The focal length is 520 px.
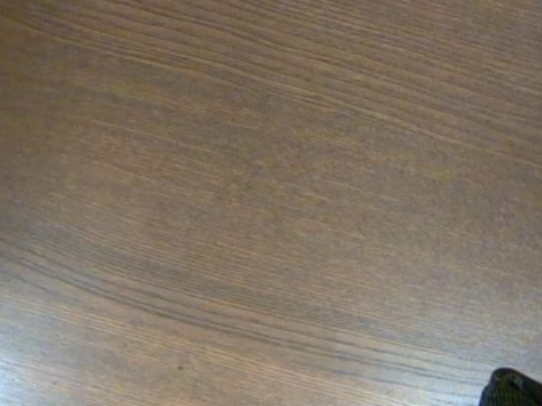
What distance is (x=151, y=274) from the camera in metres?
0.35

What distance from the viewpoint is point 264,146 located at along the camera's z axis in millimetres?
341

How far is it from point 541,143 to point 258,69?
18.6 centimetres

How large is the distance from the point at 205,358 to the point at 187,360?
0.041ft

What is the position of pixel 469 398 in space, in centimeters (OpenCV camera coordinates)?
(13.5, 13.5, 36.3)

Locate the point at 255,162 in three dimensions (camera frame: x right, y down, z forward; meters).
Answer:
(-0.011, -0.027, 0.343)

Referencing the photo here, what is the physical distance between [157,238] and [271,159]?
0.09 m

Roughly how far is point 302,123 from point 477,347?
0.19m

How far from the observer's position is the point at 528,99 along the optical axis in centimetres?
33.9

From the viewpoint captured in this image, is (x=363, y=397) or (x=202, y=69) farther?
(x=363, y=397)

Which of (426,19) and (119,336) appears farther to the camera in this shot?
(119,336)

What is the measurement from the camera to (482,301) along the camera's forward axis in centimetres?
35.5

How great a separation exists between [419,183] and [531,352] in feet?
0.46

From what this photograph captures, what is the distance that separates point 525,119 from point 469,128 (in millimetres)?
35

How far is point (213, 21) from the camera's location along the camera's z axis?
1.089 ft

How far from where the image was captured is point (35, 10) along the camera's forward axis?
330 mm

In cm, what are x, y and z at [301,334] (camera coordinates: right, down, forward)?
(2.0, 9.0, 35.7)

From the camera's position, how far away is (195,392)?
14.21 inches

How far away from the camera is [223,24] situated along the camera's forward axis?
332mm

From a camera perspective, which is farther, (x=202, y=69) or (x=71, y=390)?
(x=71, y=390)

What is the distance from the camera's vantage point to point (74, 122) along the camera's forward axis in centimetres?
33.9
